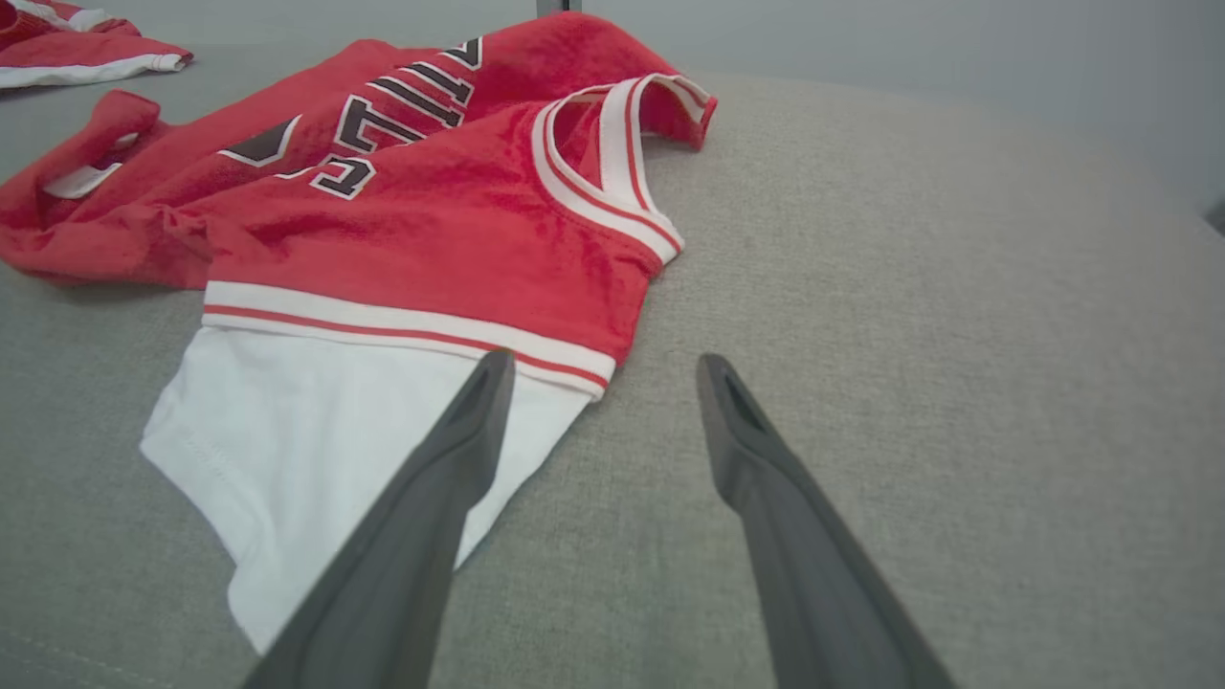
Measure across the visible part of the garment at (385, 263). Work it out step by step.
True span ~ 28.0 cm
Endpoints: (153, 412), (679, 76)
Apparent span = sqrt((679 - 153)**2 + (412 - 76)**2) = 624 px
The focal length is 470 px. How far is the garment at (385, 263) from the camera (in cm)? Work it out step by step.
Distance = focal length * true span / apparent span = 470 * 28.0 / 624 = 21.1 cm
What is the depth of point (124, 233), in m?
0.19
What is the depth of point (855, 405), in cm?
17.5
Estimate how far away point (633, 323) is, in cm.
18.6
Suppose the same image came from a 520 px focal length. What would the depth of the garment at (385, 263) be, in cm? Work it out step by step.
Distance = focal length * true span / apparent span = 520 * 28.0 / 624 = 23.3 cm
